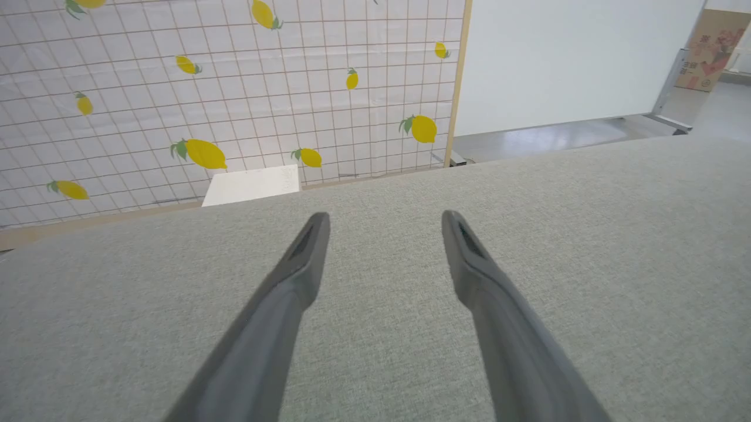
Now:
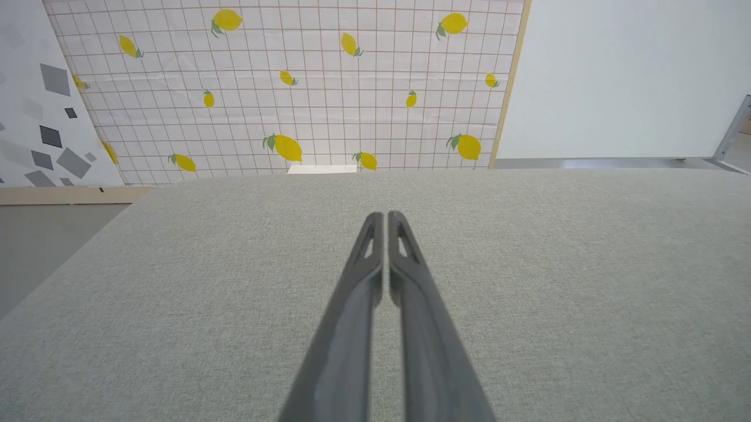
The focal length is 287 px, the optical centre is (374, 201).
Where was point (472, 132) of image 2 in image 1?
[426, 111]
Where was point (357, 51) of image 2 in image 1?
[275, 23]
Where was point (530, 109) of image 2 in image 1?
[480, 80]
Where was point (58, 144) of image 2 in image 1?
out of view
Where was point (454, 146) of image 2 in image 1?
[407, 130]
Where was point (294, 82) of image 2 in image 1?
[198, 69]
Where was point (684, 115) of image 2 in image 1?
[625, 73]
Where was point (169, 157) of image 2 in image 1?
[48, 185]
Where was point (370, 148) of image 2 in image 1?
[311, 143]
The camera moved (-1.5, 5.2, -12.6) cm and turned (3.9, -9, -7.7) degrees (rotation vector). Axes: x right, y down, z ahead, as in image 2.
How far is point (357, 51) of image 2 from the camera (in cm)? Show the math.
Match in image 1: (275, 23)
Lens distortion: small
Corrected for the turn = (275, 23) rotated by (-3.9, 9, 7.7) degrees = (347, 46)
Parallax in x = 347 − 357 = -10 px
Pixels from centre = 347 − 374 = -27 px
Depth = (focal length × move right − pixels from centre × move ahead) / parallax = (287 × (-1.5) − (-27) × (-12.6)) / (-10) = (-430.5 − 340.2) / (-10) = -770.7 / (-10) = 77.1 cm
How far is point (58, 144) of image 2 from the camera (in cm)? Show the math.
Match in image 1: out of view, so can't triangulate
Estimated depth ≈ 85.1 cm
